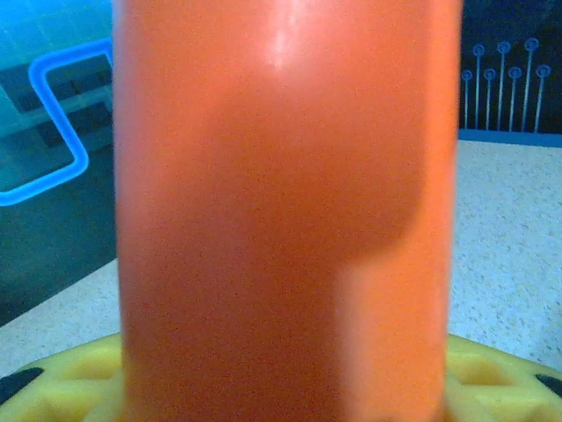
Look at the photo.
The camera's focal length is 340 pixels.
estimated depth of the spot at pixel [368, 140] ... 4 centimeters.
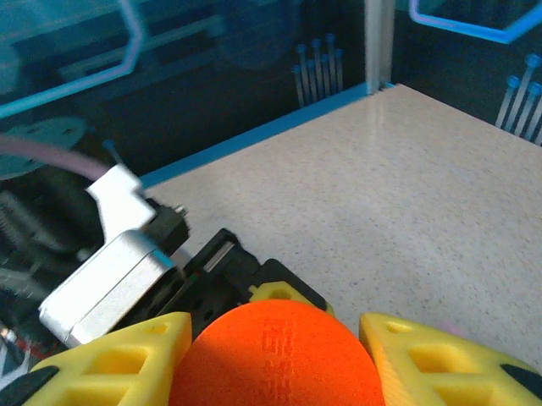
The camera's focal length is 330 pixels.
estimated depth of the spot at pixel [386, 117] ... 69 centimeters.
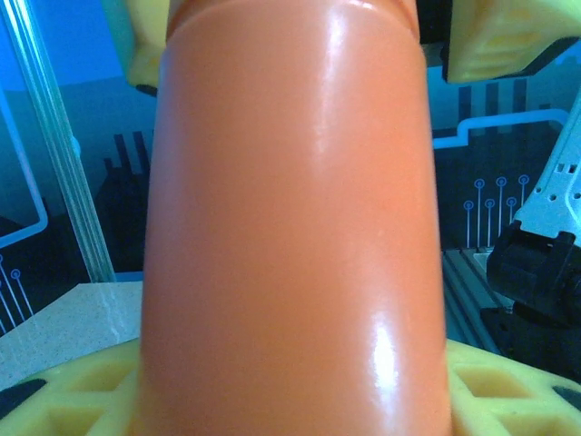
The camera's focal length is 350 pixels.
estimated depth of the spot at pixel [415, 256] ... 5 centimeters.
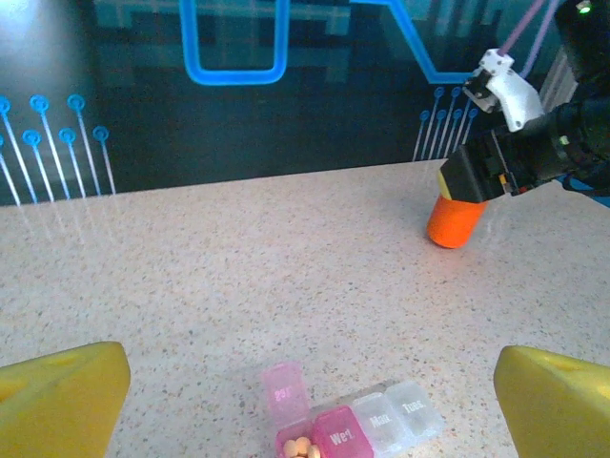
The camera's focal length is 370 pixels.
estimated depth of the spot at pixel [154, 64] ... 44 centimeters.
